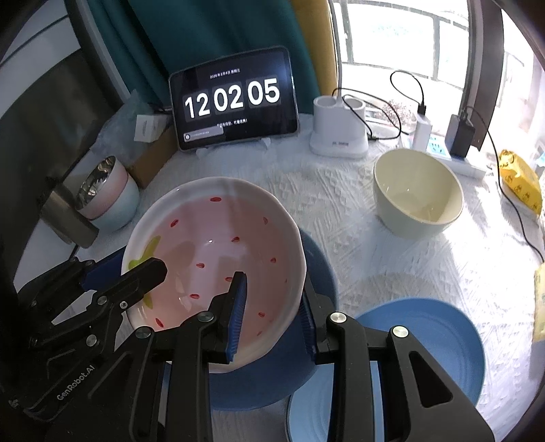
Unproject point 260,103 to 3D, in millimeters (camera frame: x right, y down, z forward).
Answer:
(-16, -215, 336)

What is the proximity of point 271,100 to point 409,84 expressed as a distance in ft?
5.513

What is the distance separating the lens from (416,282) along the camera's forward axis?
0.187m

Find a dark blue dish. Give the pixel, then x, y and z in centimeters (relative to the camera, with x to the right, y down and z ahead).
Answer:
(320,269), at (3.7, 3.4, 14.5)

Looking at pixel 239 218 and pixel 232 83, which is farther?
pixel 232 83

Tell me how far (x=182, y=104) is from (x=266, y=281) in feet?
1.270

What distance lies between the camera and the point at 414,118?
24.0 centimetres

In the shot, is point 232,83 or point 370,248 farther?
point 232,83

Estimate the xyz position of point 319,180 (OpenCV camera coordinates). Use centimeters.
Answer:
(7.3, -6.3, 29.8)

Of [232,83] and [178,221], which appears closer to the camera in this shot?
[178,221]

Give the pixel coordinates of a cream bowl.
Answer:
[417,193]

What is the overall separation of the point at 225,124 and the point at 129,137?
191mm

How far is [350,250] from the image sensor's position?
229mm

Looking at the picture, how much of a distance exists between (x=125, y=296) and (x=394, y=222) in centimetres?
24.3

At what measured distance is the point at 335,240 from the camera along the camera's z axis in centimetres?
24.1

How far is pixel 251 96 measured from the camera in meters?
0.331

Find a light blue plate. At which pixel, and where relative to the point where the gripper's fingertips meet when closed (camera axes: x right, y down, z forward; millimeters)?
(425, 339), offset (155, 81, 11)

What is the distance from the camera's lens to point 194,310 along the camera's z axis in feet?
0.471

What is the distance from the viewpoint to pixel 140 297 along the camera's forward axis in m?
0.101

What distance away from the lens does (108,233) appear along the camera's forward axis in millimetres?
332
